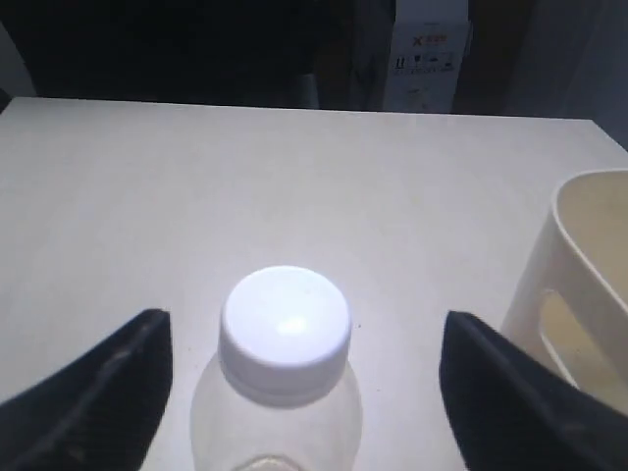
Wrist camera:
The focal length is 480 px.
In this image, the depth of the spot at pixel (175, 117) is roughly 21 in.
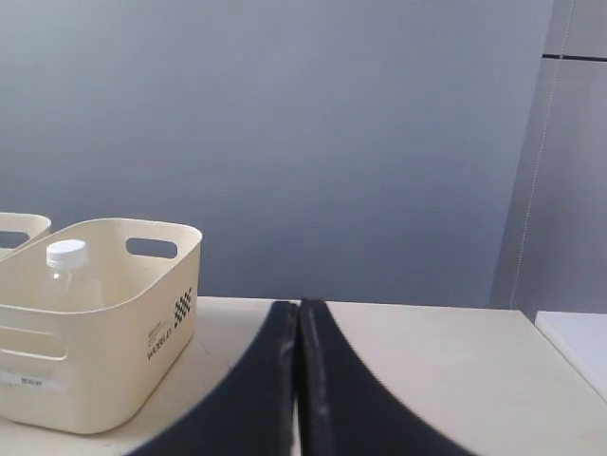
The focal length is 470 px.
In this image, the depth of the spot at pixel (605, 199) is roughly 41 in.
